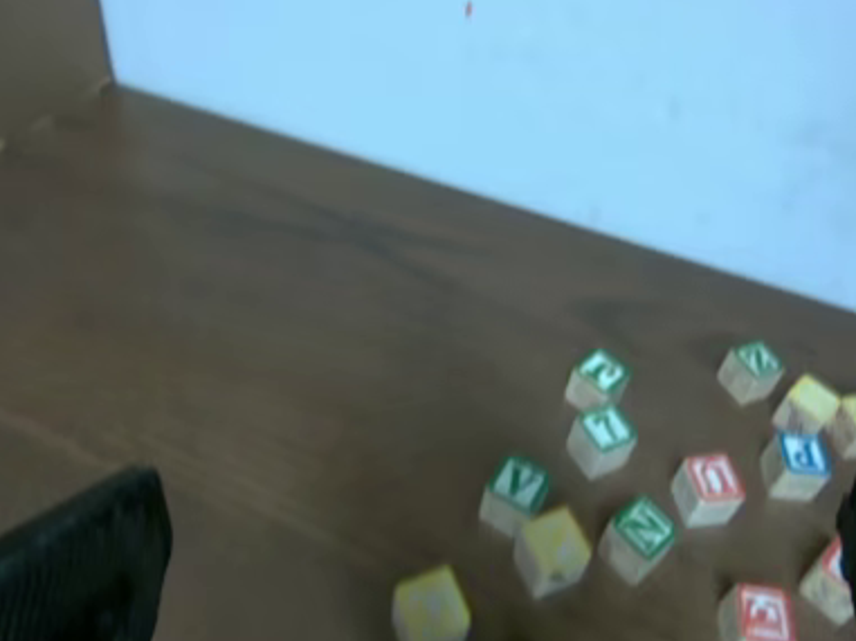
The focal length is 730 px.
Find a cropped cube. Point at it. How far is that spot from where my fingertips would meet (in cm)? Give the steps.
Where the fingertips would meet: at (492, 509), depth ≈ 9.5 cm
Cropped cube: at (517, 493), depth ≈ 41.3 cm
Forward = object depth - fingertip depth = 41.3 - 9.5 = 31.8 cm
Right of the fingertips ≈ 1.1 cm
Down from the fingertips ≈ 10.3 cm
Straight-line distance = √(forward² + right² + down²) = √(31.8² + 1.1² + 10.3²) = 33.4 cm
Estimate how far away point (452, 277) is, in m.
0.583
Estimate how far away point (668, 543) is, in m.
0.405
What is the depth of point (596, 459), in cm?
45.0
